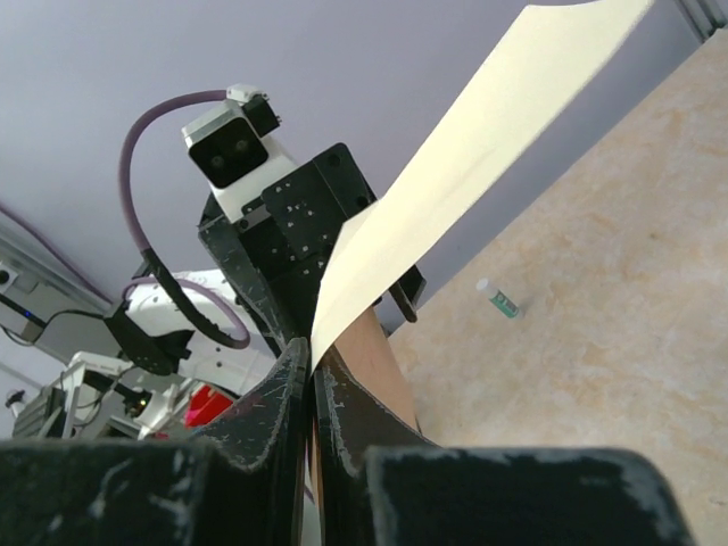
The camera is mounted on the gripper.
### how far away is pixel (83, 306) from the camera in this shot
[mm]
The camera is 842 mm from pixel (83, 306).

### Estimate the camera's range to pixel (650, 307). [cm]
Roughly 56.8 cm from the viewpoint.

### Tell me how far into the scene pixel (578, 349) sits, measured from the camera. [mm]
Pixel (578, 349) sits about 602 mm away.

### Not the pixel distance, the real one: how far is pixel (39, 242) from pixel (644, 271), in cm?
90.5 cm or so.

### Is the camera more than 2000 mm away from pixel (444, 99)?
No.

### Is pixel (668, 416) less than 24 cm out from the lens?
No.

